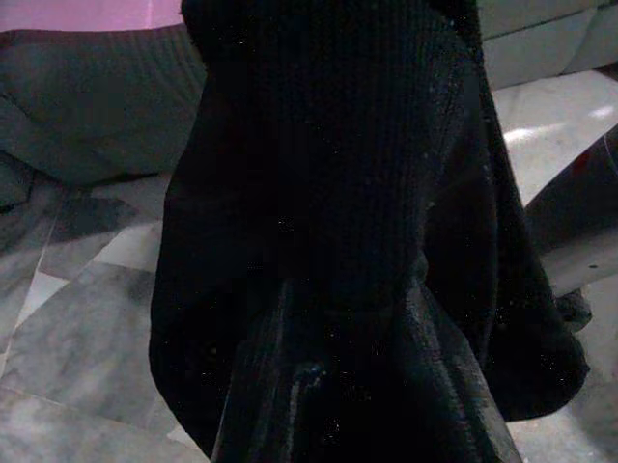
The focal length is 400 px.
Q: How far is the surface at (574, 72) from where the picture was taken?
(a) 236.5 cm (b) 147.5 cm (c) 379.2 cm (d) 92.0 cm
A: (d) 92.0 cm
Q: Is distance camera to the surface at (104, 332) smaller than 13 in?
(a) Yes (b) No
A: (b) No
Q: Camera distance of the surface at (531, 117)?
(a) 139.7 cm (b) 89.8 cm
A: (b) 89.8 cm
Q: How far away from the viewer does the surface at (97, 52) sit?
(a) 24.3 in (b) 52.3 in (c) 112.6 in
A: (a) 24.3 in
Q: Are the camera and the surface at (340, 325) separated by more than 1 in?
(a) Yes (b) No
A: (a) Yes
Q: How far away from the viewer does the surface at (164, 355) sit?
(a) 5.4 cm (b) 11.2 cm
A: (b) 11.2 cm
